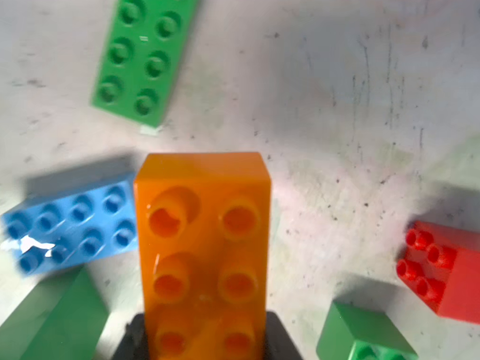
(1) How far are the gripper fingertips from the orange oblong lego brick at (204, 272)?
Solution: It measures 29 millimeters.
